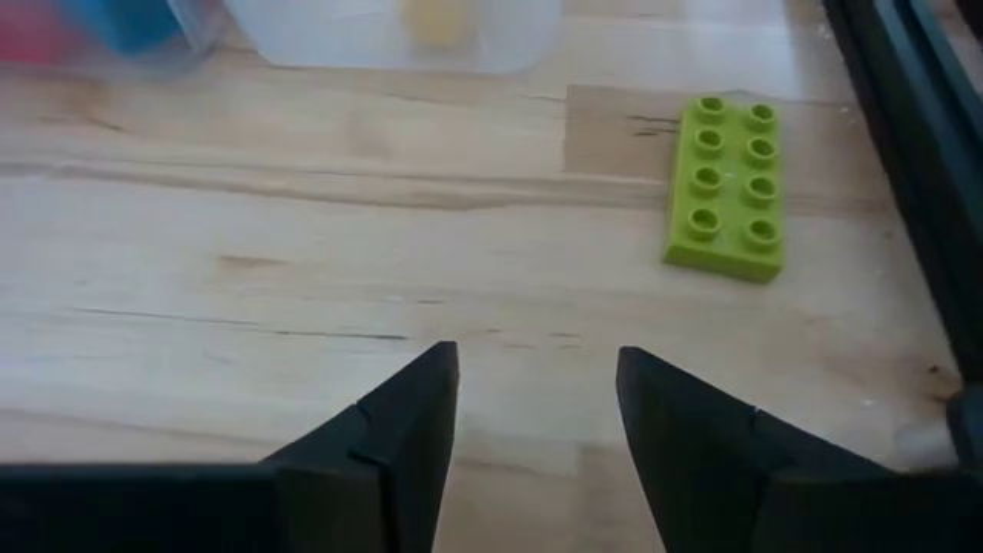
Query: What lateral offset do the fingertips have to make up to be aligned with the lime brick at (x=724, y=211)? [centimetres]
Result: right by 5.8
Query: In the hand cam, gripper up or down to aim squarely at the lime brick at (x=724, y=211)?
Result: up
Query: Along the gripper's pointing direction, how far is the fingertip plane from the lime brick at (x=724, y=211)? [centimetres] Leave out the unit.
Result: 5.0
